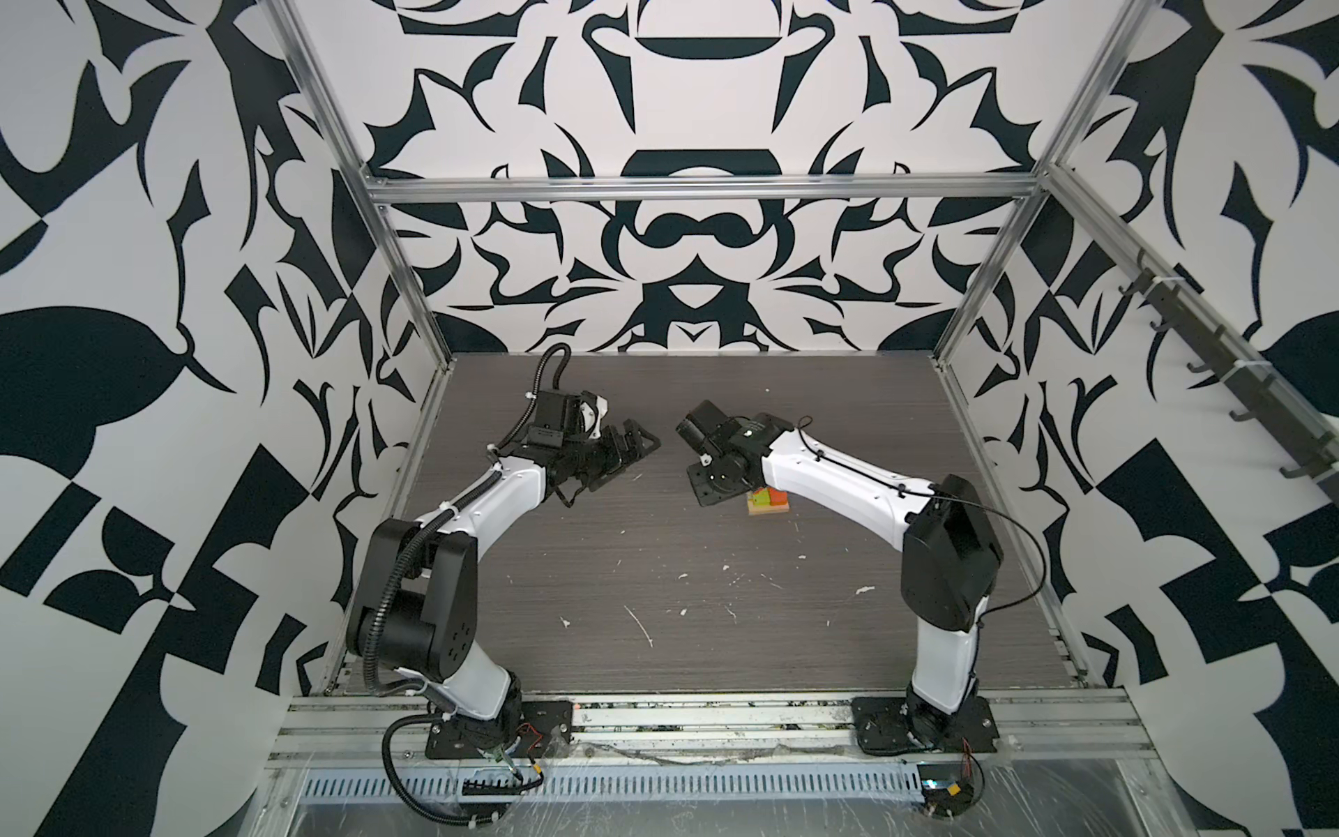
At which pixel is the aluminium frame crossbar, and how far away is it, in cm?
(522, 184), 96.6 cm
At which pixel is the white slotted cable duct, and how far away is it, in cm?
(878, 782), 71.5 cm
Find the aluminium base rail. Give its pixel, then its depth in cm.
(314, 730), 76.5 cm
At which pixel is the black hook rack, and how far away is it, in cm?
(1268, 406), 55.6 cm
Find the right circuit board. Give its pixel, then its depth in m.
(945, 792), 0.713 m
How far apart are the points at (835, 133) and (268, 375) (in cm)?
95.8
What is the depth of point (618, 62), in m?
0.812
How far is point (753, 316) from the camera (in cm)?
120.0
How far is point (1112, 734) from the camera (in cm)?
75.3
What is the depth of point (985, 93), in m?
0.851
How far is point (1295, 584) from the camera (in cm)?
57.0
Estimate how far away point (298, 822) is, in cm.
68.9
